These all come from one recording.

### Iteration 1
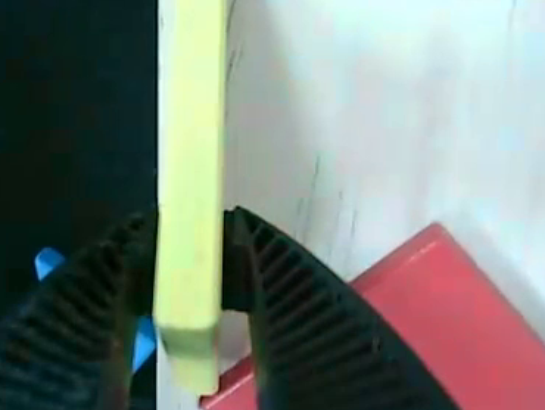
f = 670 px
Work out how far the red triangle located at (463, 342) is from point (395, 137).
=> It's about 1.8 inches.
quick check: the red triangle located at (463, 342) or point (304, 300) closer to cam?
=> Point (304, 300) is closer to the camera.
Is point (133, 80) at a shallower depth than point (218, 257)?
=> nope

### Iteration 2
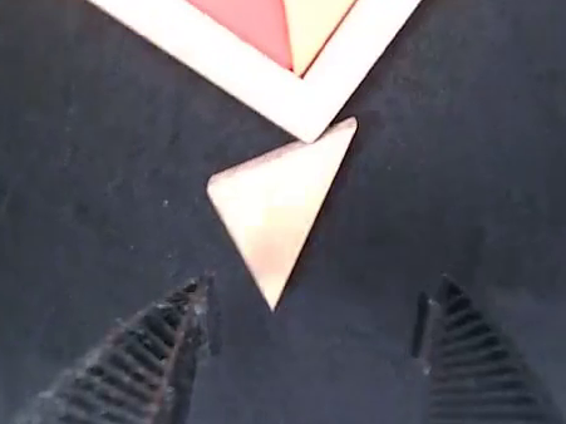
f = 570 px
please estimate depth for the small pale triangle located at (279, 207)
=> Around 5.1 inches.
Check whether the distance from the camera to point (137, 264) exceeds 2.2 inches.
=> yep

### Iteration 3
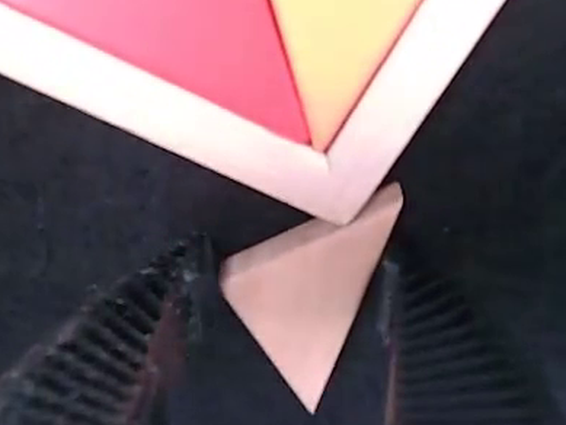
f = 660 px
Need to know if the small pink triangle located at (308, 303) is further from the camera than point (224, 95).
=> yep
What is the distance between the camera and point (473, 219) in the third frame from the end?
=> Roughly 5.7 inches from the viewpoint.
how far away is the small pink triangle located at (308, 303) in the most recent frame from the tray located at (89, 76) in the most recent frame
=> Looks like 2.1 inches.
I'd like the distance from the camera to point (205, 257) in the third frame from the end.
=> 4.7 inches, roughly.
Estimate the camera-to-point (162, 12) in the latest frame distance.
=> Somewhere near 3.5 inches.
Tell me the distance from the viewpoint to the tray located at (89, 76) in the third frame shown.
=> Roughly 3.7 inches from the viewpoint.
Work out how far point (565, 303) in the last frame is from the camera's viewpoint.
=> 4.7 inches or so.
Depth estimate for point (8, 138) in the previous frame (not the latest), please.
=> Estimated at 4.9 inches.
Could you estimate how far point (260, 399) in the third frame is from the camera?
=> Around 5.3 inches.
